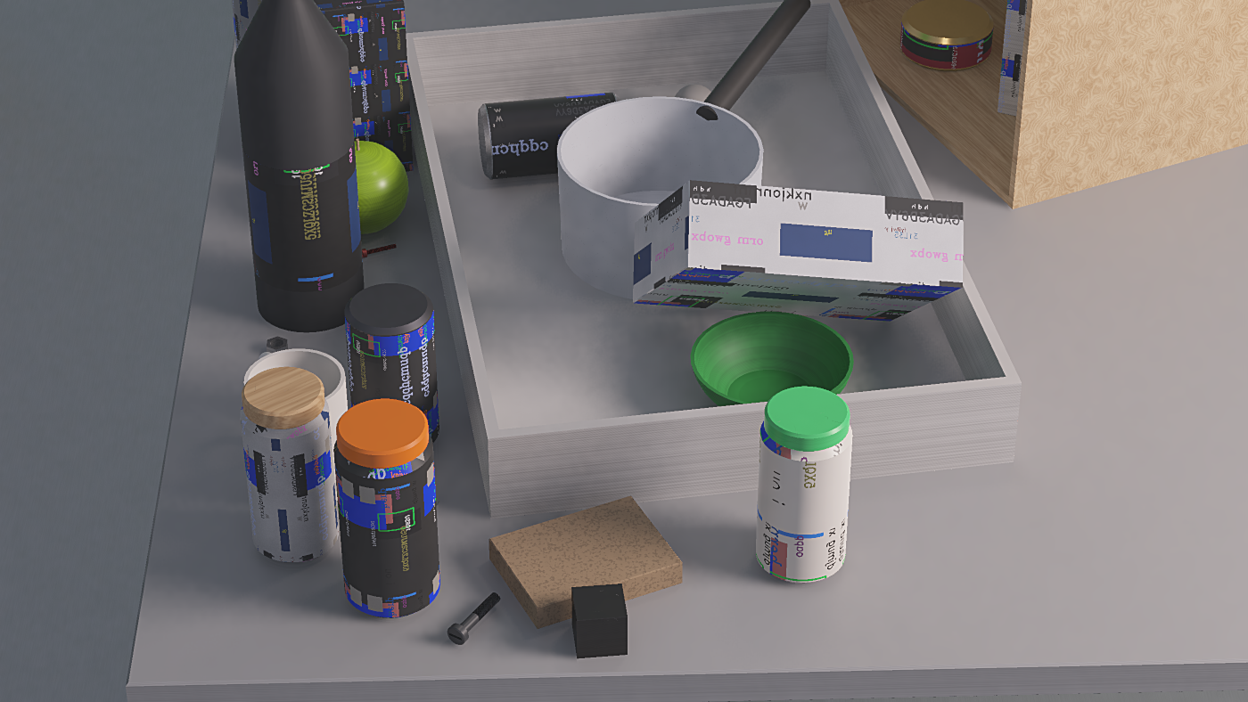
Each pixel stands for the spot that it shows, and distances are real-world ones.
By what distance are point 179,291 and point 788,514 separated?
1896 millimetres

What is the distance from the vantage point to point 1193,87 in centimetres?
241.2

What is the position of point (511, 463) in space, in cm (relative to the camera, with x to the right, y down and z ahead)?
(-8.2, 8.2, 203.1)

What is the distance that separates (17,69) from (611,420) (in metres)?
2.38

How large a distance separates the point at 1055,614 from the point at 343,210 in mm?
648

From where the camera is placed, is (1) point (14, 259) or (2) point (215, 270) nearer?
(2) point (215, 270)

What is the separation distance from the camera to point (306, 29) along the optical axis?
6.926 feet

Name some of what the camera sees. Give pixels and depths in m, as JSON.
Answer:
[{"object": "box", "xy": [797, 251], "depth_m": 2.072}, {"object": "can", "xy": [529, 133], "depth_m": 2.389}]

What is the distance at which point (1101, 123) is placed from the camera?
238.6cm

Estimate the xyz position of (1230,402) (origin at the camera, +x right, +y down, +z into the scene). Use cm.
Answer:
(47.4, 4.0, 217.2)

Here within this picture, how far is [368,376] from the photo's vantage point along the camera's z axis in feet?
6.79

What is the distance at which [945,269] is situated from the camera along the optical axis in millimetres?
2099

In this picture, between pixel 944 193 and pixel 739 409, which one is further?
pixel 944 193

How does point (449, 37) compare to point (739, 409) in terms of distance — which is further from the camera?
point (449, 37)

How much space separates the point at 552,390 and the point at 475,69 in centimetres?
44.7

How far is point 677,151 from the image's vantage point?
238.3 cm

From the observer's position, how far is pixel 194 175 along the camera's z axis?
393.7cm

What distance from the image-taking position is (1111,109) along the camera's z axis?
93.79 inches
